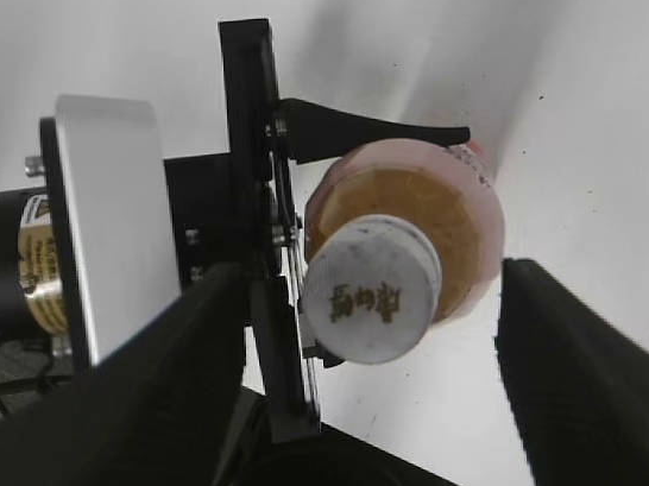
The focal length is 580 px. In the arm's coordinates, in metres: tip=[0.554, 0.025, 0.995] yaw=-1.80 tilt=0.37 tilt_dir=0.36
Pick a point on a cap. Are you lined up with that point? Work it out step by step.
Cap: at (370, 286)
Spot straight below the gripper: (372, 305)
Offset right in the picture ≈ 0.003 m
Offset up in the picture ≈ 0.010 m
Picture right, in the arm's axes = (cos(yaw), sin(yaw)) = (cos(-1.80), sin(-1.80)) = (-0.227, -0.974)
Picture up, in the arm's axes = (-sin(yaw), cos(yaw)) = (0.974, -0.227)
Move = offset right × picture right + offset up × picture up = 0.003 × (-0.227, -0.974) + 0.010 × (0.974, -0.227) = (0.009, -0.005) m
Goal = tip + move = (0.554, 0.025) + (0.009, -0.005) = (0.563, 0.020) m
Length of the move = √(0.009² + (-0.005)²) = 0.010 m
Lined up (within 0.02 m)? 0.010 < 0.02, so yes
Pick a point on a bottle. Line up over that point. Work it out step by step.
Bottle: at (453, 212)
Spot straight below the gripper: (372, 305)
Offset right in the picture ≈ 0.016 m
Offset up in the picture ≈ 0.017 m
Picture right, in the arm's axes = (cos(yaw), sin(yaw)) = (cos(-1.80), sin(-1.80)) = (-0.227, -0.974)
Picture up, in the arm's axes = (-sin(yaw), cos(yaw)) = (0.974, -0.227)
Move = offset right × picture right + offset up × picture up = 0.016 × (-0.227, -0.974) + 0.017 × (0.974, -0.227) = (0.013, -0.019) m
Goal = tip + move = (0.554, 0.025) + (0.013, -0.019) = (0.567, 0.006) m
Length of the move = √(0.013² + (-0.019)²) = 0.023 m
Lined up before moving (within 0.02 m)? 0.023 ≥ 0.02, so no
